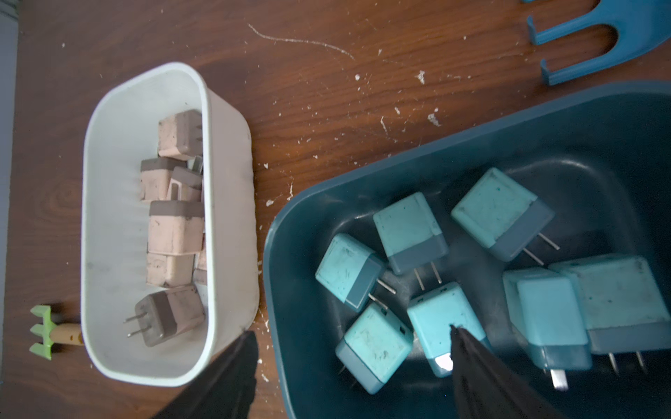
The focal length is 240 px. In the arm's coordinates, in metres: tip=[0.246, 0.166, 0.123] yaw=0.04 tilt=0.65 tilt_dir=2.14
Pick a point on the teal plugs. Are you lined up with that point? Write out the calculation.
Teal plugs: at (410, 224)
Where the gripper would land if lowered vertically: (390, 292)
Error right in the picture ≈ 0.016 m
Error up in the picture ≈ 0.048 m
Picture right, in the arm's axes = (cos(yaw), sin(yaw)) = (cos(0.04), sin(0.04)) = (0.999, 0.040)
Picture up, in the arm's axes = (-sin(yaw), cos(yaw)) = (-0.040, 0.999)
Move = error right × picture right + error up × picture up = 0.016 × (0.999, 0.040) + 0.048 × (-0.040, 0.999) = (0.014, 0.049) m
Goal = tip + move = (0.246, 0.166) + (0.014, 0.049) = (0.260, 0.215) m
Distance to move = √(0.014² + 0.049²) = 0.051 m
Lined up (within 0.02 m)? 0.051 ≥ 0.02, so no
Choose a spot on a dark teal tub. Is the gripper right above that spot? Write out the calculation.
Dark teal tub: at (276, 254)
Where the gripper would land if lowered vertically: (390, 292)
Error right in the picture ≈ -0.072 m
Error up in the picture ≈ 0.028 m
Picture right, in the arm's axes = (cos(yaw), sin(yaw)) = (cos(0.04), sin(0.04)) = (0.999, 0.040)
Picture up, in the arm's axes = (-sin(yaw), cos(yaw)) = (-0.040, 0.999)
Move = error right × picture right + error up × picture up = -0.072 × (0.999, 0.040) + 0.028 × (-0.040, 0.999) = (-0.073, 0.025) m
Goal = tip + move = (0.246, 0.166) + (-0.073, 0.025) = (0.173, 0.191) m
Distance to move = √((-0.073)² + 0.025²) = 0.077 m
Lined up (within 0.02 m)? 0.077 ≥ 0.02, so no
